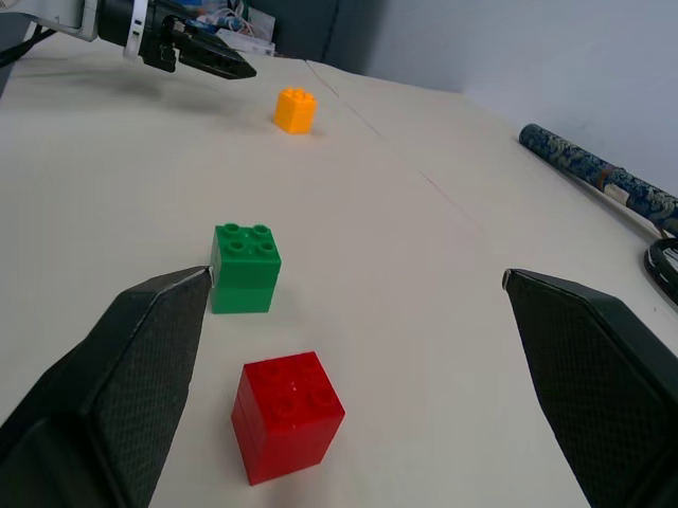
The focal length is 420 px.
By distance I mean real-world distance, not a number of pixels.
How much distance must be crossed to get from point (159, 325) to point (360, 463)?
138mm

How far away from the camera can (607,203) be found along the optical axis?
575 millimetres

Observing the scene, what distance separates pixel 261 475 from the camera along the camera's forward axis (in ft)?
0.516

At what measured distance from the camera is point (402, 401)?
0.679ft

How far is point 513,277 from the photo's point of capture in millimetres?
97

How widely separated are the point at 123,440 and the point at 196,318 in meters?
0.034

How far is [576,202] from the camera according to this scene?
1.791 ft

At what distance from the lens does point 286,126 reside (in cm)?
44.4

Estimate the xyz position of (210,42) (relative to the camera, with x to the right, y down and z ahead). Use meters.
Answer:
(-0.114, -0.195, 0.384)

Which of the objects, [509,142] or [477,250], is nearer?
[477,250]

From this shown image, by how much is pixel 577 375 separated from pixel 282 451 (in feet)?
0.367

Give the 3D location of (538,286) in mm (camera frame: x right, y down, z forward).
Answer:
(43, 7, 86)

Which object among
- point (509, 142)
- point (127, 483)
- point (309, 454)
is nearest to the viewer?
point (127, 483)

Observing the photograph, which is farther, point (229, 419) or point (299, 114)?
point (299, 114)

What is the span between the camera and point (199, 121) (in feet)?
1.353

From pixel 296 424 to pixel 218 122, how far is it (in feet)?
1.159

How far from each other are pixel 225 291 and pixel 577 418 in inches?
6.87

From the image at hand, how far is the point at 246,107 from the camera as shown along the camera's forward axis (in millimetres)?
475

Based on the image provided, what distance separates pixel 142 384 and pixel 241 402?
0.350 feet

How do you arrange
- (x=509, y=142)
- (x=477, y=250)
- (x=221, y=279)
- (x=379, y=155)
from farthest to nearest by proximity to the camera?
(x=509, y=142) → (x=379, y=155) → (x=477, y=250) → (x=221, y=279)

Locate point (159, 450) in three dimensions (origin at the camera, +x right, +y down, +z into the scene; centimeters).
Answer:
(-3.0, 3.4, 7.1)

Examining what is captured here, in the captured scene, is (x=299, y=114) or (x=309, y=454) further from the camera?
(x=299, y=114)

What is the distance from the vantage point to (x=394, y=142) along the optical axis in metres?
0.527
